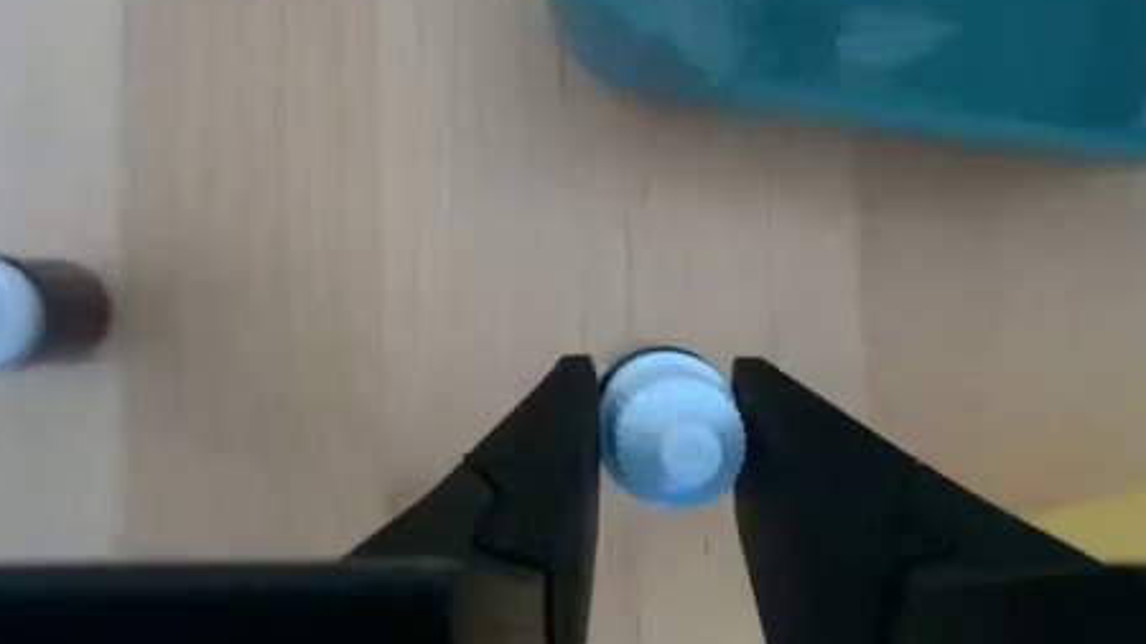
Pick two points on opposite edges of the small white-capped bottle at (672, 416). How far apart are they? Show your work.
Actual size ≈ 1.9 cm
Endpoints: (672, 350), (672, 507)
Size in pixels = 507 − 350 = 157 px
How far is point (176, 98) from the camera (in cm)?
15.5
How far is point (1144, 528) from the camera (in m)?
0.17
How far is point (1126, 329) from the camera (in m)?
0.17
